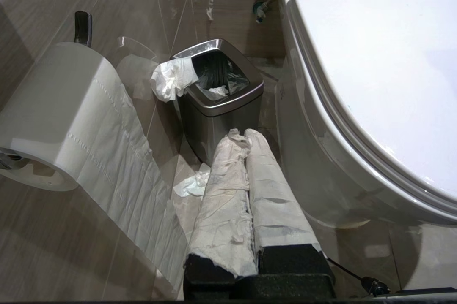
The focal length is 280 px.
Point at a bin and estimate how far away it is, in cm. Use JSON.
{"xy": [213, 113], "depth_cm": 61.4}
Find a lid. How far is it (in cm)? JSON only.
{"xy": [396, 54], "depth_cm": 43.4}
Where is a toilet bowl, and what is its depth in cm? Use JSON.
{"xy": [381, 90], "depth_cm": 39.9}
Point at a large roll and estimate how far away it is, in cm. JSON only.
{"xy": [67, 121], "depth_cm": 18.6}
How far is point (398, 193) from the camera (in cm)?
34.9
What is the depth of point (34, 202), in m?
0.276
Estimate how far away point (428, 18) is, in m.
0.475
